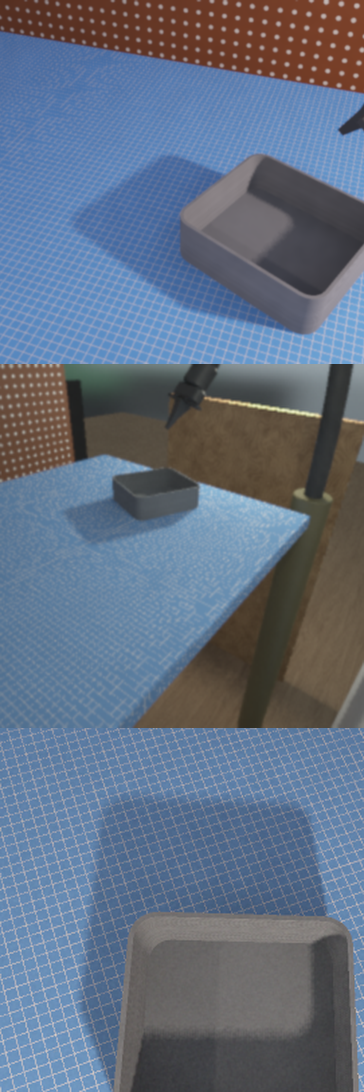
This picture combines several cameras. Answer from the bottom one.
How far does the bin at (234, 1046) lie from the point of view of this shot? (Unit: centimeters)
28.7cm

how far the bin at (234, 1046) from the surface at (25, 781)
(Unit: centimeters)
26.8cm

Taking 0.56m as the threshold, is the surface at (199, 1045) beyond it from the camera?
No

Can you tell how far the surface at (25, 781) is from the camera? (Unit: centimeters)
39.0cm

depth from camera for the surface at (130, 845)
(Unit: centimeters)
35.7cm

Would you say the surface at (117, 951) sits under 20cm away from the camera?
No

